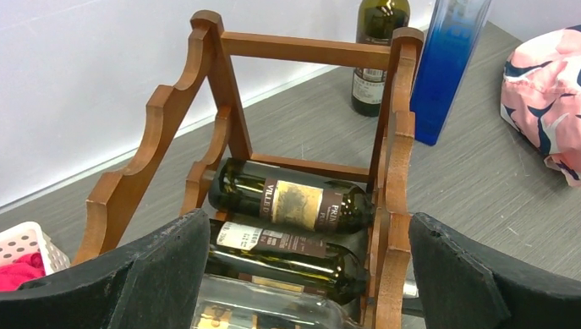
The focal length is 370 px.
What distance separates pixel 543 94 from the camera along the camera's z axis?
549mm

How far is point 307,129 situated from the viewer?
63.5 cm

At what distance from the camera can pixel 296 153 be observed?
60.5cm

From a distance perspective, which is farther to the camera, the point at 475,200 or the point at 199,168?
the point at 475,200

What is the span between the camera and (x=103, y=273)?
0.084 meters

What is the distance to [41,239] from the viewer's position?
0.448m

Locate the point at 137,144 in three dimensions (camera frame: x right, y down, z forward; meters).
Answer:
(-0.264, -0.035, 0.649)

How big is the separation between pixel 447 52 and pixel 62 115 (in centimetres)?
55.0

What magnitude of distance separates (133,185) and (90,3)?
0.320 meters

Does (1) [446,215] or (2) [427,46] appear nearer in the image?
(2) [427,46]

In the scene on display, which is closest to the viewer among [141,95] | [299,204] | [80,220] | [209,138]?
[299,204]

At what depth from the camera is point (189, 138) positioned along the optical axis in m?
0.643

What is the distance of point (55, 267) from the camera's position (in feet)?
1.449

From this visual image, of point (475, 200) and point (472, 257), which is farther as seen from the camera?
point (475, 200)

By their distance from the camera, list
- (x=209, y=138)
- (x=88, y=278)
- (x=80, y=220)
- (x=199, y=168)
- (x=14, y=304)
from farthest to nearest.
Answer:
(x=209, y=138)
(x=80, y=220)
(x=199, y=168)
(x=88, y=278)
(x=14, y=304)

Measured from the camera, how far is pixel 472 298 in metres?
0.086

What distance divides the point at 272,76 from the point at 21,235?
1.500ft

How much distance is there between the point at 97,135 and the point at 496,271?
636 mm

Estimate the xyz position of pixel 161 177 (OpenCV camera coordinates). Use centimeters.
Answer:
(-20.5, 2.1, 59.5)

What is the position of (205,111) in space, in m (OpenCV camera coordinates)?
(-0.151, -0.095, 0.671)

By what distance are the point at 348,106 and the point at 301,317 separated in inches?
16.80

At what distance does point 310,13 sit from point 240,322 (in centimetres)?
52.4

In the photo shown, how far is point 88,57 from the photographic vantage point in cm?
51.8
